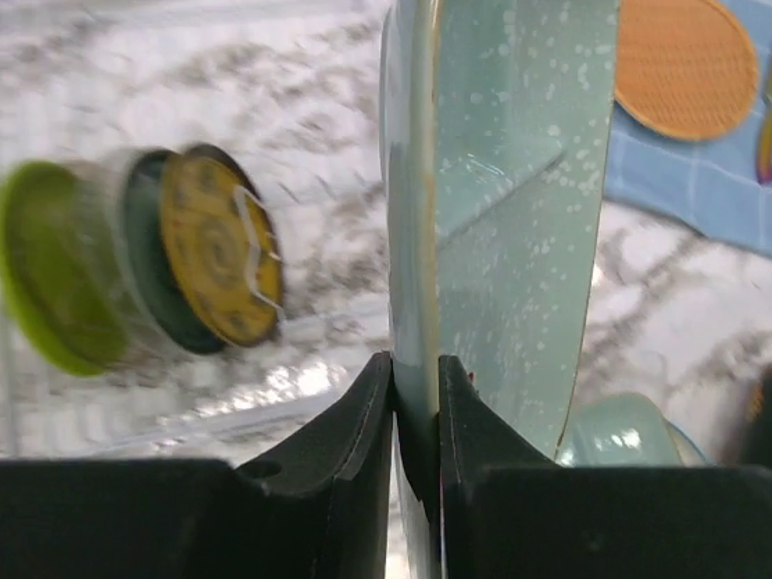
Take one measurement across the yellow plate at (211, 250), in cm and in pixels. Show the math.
Real size ≈ 14.5 cm
Edge pixels: (176, 156), (267, 337)
Size in the image = √((267 − 176)² + (337 − 156)²) = 203 px
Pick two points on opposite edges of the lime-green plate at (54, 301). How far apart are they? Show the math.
Real size ≈ 13.4 cm
Edge pixels: (18, 167), (82, 376)
Size in the image = √((82 − 18)² + (376 − 167)²) = 219 px
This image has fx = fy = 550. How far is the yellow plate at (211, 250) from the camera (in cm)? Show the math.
Distance from the camera = focal length × real size / size in the image = 550 × 14.5 / 203 = 39.3 cm
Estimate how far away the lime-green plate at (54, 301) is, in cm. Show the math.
Distance from the camera = focal length × real size / size in the image = 550 × 13.4 / 219 = 33.7 cm
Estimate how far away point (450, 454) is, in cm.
8.0
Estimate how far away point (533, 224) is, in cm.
21.0
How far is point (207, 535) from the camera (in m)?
0.037
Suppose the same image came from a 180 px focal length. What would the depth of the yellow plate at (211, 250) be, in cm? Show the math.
Distance from the camera = focal length × real size / size in the image = 180 × 14.5 / 203 = 12.9 cm
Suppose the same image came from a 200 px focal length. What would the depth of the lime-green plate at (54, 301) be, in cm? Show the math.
Distance from the camera = focal length × real size / size in the image = 200 × 13.4 / 219 = 12.2 cm
